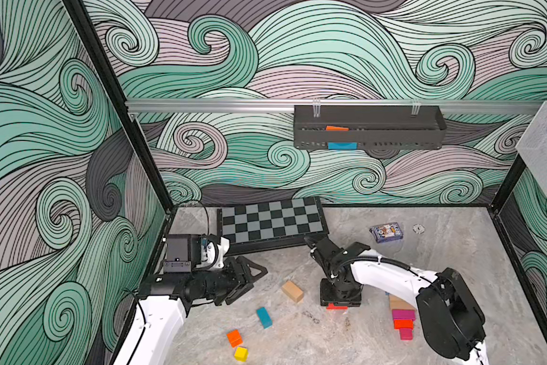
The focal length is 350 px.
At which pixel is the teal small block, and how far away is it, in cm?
(266, 320), 94.0 cm
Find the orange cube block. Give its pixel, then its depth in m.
(234, 338), 0.896 m
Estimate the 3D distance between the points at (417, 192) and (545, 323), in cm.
56.3
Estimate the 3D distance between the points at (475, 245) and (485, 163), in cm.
27.7
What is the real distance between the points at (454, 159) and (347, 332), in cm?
66.0
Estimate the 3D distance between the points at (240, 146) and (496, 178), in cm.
87.1
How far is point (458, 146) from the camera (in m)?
1.100
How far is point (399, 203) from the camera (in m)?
1.273
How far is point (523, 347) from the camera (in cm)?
90.5
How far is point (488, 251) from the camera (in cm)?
111.7
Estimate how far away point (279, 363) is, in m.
0.878
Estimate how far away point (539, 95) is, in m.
0.971
